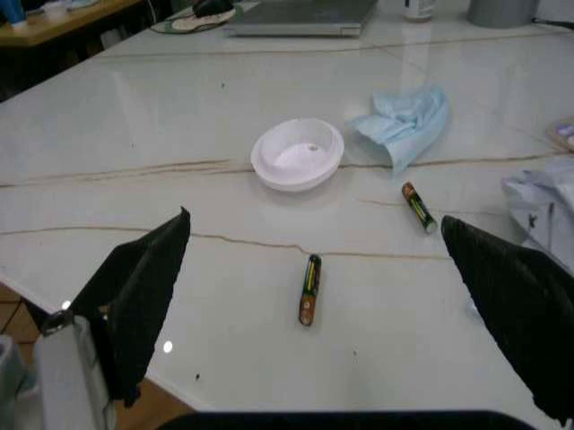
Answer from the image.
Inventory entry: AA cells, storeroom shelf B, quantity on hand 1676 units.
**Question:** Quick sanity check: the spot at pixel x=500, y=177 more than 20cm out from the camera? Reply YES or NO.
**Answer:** YES

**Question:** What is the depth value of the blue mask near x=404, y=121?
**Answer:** 29.6cm

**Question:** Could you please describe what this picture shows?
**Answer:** The picture shows a glossy white table with brown veins, on which lie two batteries, a small white bowl, a crumpled light blue item and other objects, with dark gripper fingers at the sides.

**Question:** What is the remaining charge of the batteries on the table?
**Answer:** That cannot be determined from the photo.

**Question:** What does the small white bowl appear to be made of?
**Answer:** It appears to be made of plastic.

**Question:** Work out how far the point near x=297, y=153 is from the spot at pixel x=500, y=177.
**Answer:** 18.8cm

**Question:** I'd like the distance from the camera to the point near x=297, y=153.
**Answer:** 31.4cm

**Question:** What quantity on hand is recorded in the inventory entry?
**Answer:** 1676 units.

